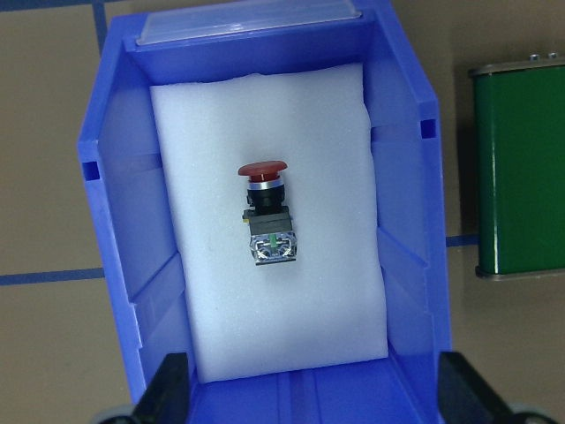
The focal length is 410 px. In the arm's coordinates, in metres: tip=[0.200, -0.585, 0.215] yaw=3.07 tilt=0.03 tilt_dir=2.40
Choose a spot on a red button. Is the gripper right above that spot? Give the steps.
Red button: pixel (267, 215)
Going straight down, the gripper lands at: (297, 260)
Gap right in the picture ≈ -0.023 m
Gap up in the picture ≈ 0.037 m
Picture right, in the arm's axes = (cos(yaw), sin(yaw)) = (cos(3.07), sin(3.07)) = (-0.997, 0.072)
Picture up, in the arm's axes = (-sin(yaw), cos(yaw)) = (-0.072, -0.997)
Move = gap right × picture right + gap up × picture up = -0.023 × (-0.997, 0.072) + 0.037 × (-0.072, -0.997) = (0.020, -0.039) m
New position = tip + move = (0.200, -0.585) + (0.020, -0.039) = (0.220, -0.624) m
Distance to move = √(0.020² + (-0.039)²) = 0.044 m
Lined up (within 0.02 m)? 0.044 ≥ 0.02, so no
